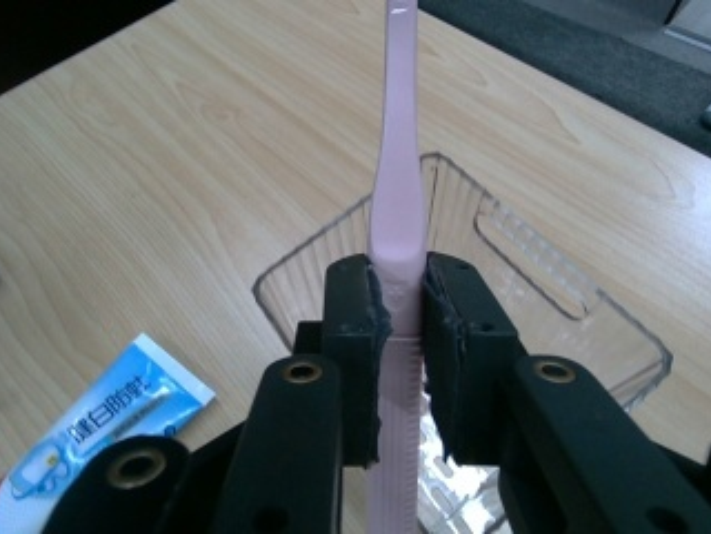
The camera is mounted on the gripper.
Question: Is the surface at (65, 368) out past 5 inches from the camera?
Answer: yep

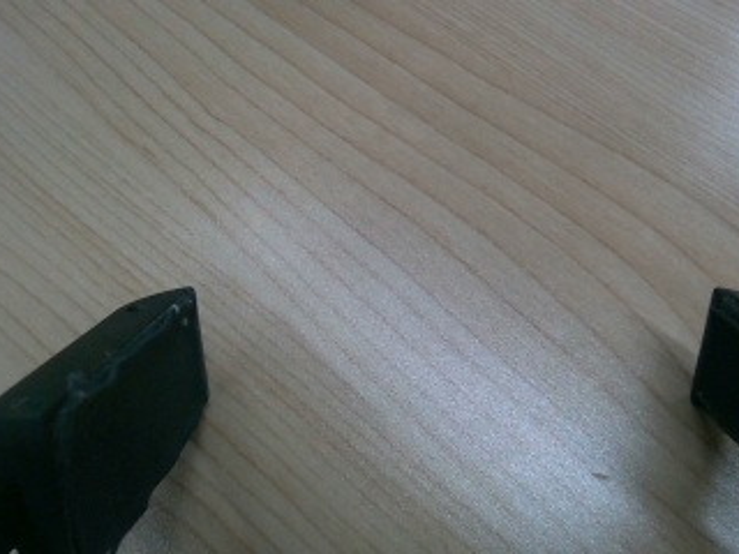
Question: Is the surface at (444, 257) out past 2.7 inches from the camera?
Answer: yep

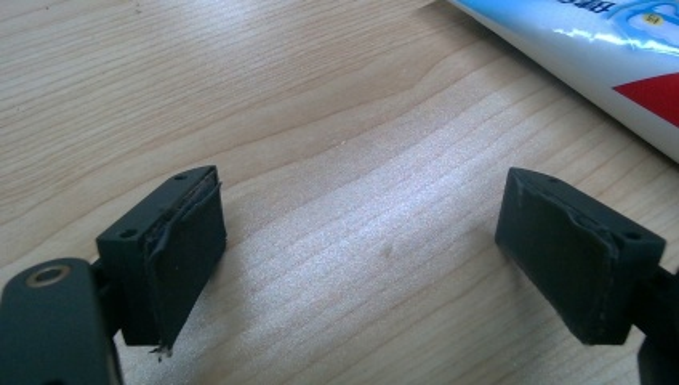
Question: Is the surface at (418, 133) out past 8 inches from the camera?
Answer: nope

